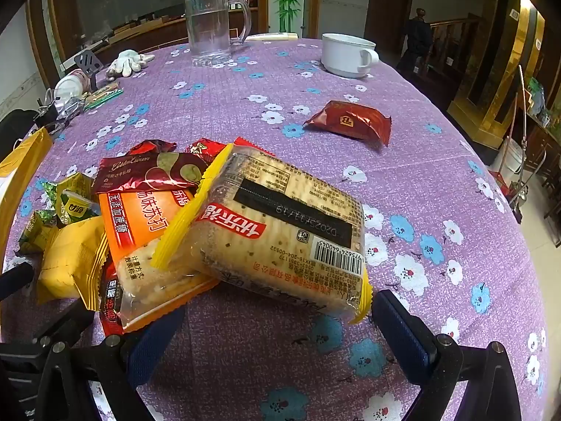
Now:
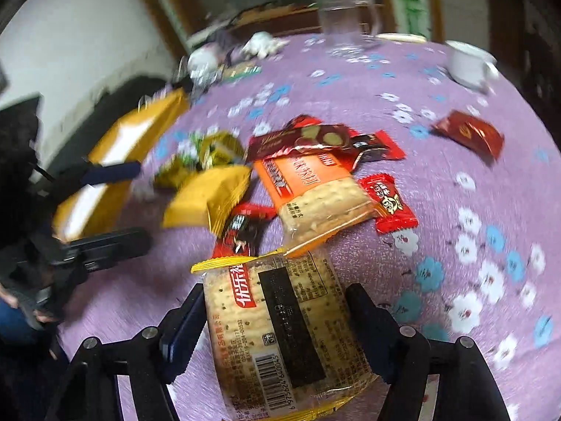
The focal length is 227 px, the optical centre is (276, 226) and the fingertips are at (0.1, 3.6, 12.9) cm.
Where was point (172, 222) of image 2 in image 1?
[47, 298]
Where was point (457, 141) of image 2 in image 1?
[339, 133]
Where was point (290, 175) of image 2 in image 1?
[134, 216]
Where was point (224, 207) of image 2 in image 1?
[93, 272]
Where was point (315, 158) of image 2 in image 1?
[168, 196]
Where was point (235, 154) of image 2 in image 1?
[91, 201]
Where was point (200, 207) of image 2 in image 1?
[67, 280]
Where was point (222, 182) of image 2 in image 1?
[82, 244]
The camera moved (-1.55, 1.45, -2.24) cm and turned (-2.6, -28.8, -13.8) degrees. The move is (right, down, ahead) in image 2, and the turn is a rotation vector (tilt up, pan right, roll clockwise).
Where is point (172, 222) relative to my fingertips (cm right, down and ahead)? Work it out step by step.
Match in image 1: (47, 298)
Lens distortion: too large to triangulate
Depth by eye ≈ 18.8 cm
Right of the camera ≈ -9.3 cm
Down from the camera ≈ -0.4 cm
From the fingertips = (right, down, depth) − fingertips = (-9.3, -0.4, 18.8) − (0.1, 3.6, 12.9) = (-9.4, -4.0, 5.9) cm
Between the fingers? no
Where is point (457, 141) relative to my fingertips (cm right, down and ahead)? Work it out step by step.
Match in image 1: (339, 133)
Lens distortion: too large to triangulate
Depth by eye ≈ 15.1 cm
Right of the camera ≈ 17.1 cm
Down from the camera ≈ -8.1 cm
From the fingertips = (right, down, depth) − fingertips = (17.1, -8.1, 15.1) − (0.1, 3.6, 12.9) = (17.0, -11.7, 2.2) cm
Between the fingers? no
